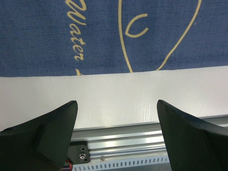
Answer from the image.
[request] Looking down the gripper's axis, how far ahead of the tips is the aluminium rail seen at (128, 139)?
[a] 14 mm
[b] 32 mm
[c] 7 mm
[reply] b
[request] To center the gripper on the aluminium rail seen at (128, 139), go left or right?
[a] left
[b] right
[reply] b
